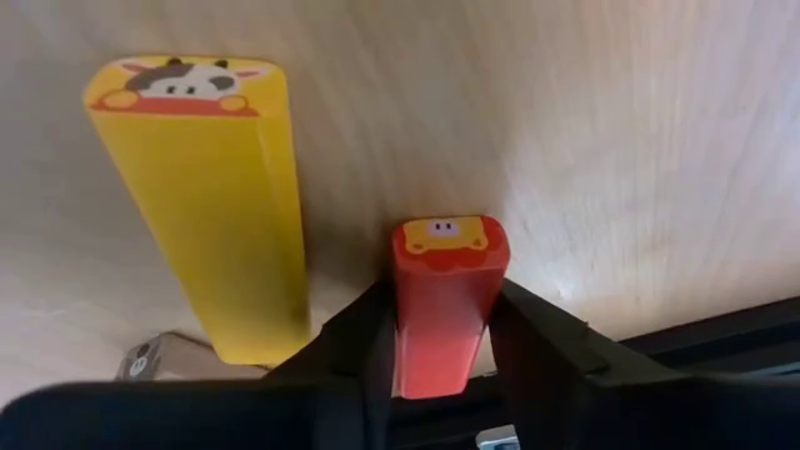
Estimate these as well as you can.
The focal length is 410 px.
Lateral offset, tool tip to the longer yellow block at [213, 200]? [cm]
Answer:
Left by 4.1 centimetres.
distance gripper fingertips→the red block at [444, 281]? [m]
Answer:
~0.026 metres.
